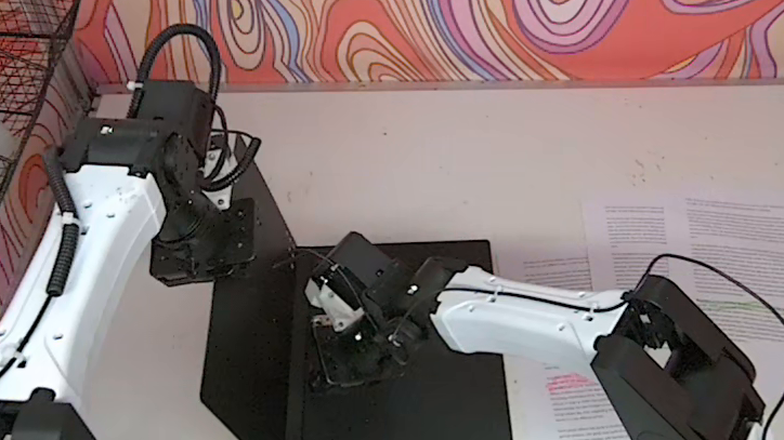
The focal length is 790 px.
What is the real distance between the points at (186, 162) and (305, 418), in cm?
40.9
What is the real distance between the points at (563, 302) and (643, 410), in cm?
10.8
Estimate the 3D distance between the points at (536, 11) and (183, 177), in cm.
71.8
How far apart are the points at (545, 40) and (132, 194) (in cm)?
81.6
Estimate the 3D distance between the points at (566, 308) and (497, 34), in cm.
67.7
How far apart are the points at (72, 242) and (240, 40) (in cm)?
74.4
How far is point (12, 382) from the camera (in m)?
0.44
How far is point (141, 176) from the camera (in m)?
0.56
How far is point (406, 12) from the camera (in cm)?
118.4
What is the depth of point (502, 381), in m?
0.93
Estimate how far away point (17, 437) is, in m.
0.42
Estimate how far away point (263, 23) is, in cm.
119.2
